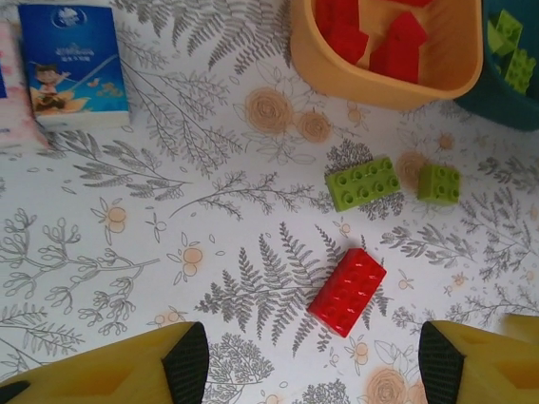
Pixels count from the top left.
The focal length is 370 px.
[request] Suppose the robot picks up the blue-and-white packet at pixel x=73, y=65, then the long lime-green brick at pixel x=362, y=182. Which way does its hand move between the picks, left or right?
(A) left
(B) right
[reply] B
[request] Is a leftward move in the image the correct choice for getting from the small lime-green brick at pixel x=438, y=182 to the blue-and-white packet at pixel x=73, y=65?
(A) no
(B) yes
[reply] B
[request] If the photo is revealed on screen with an upward wipe, which of the small lime-green brick at pixel x=438, y=182 or the blue-and-white packet at pixel x=73, y=65 shows up first?
(A) the blue-and-white packet
(B) the small lime-green brick
[reply] B
[request] Moving straight at a fixed speed, which of the blue-and-white packet at pixel x=73, y=65 or the small lime-green brick at pixel x=438, y=182 would take the camera fewer seconds to touch?
(A) the blue-and-white packet
(B) the small lime-green brick
[reply] A
